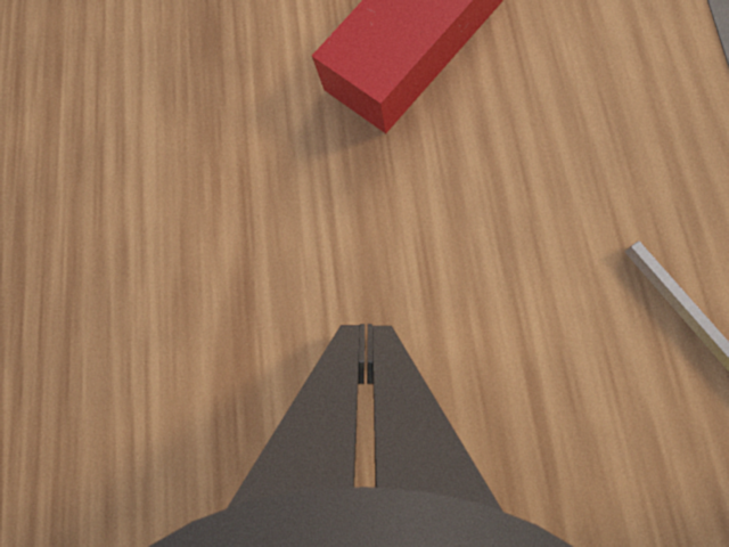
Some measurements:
[INFO] viewer distance to the block near <394, 52> (centimeters): 16.5
[INFO] distance from camera to point <366, 14> (centimeters): 17.1
[INFO] point <156, 65> distance from lens (centimeters): 20.5
